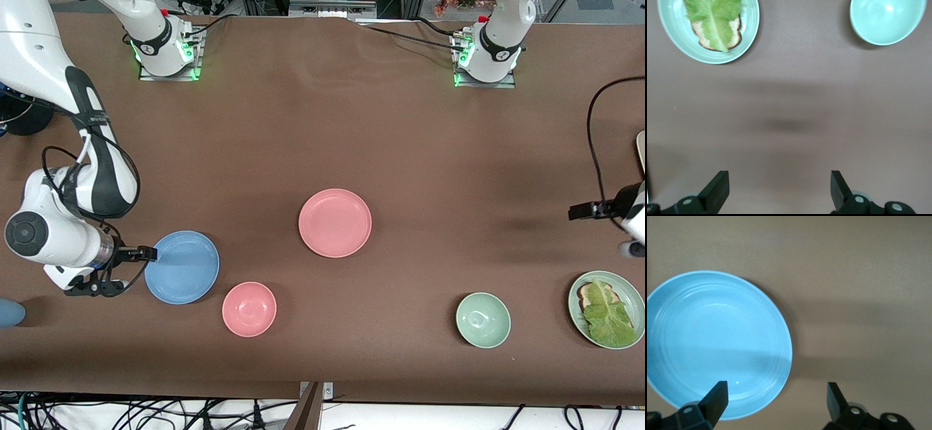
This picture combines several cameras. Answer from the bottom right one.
(1) Tell the distance of the fingers tips to the blue plate at [713, 345].
Solution: 4.7 inches
